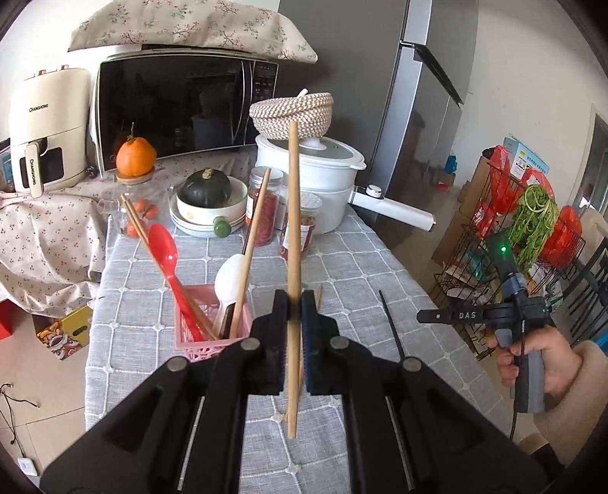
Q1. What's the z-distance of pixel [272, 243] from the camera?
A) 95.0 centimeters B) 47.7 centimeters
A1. B

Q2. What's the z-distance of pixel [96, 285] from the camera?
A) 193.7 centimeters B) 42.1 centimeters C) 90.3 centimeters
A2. B

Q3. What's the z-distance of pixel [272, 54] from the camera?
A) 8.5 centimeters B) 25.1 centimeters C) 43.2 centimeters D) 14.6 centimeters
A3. C

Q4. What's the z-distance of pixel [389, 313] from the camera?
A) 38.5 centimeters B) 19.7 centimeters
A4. A

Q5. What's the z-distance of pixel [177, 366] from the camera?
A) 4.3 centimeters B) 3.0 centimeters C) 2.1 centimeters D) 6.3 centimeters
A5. D

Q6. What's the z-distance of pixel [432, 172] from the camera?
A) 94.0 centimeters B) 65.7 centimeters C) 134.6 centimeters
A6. A

